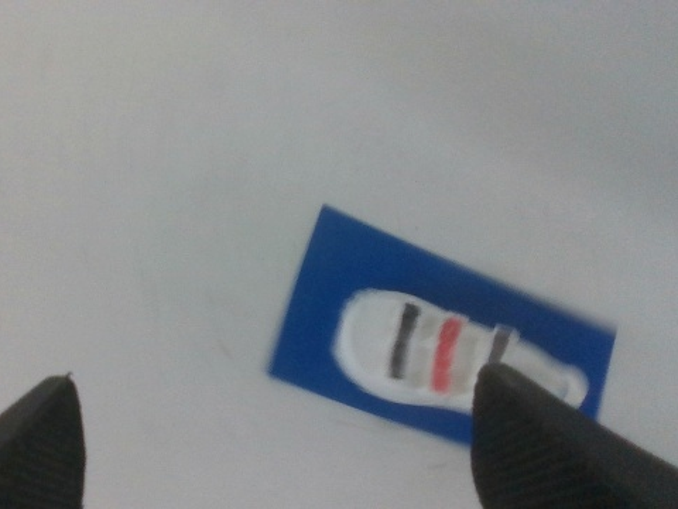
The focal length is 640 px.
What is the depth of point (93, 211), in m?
0.336
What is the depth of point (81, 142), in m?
0.342
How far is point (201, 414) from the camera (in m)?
0.329
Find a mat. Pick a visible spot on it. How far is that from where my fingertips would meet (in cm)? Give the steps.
Where the fingertips would meet: pixel (284, 411), depth ≈ 11.9 cm
Mat: pixel (338, 304), depth ≈ 34.9 cm
Ahead = object depth − fingertip depth = 34.9 − 11.9 = 23.0 cm
Right of the fingertips ≈ 3.7 cm
Down from the fingertips ≈ -0.3 cm
Distance = √(ahead² + right² + down²) = √(23.0² + 3.7² + (-0.3)²) = 23.3 cm
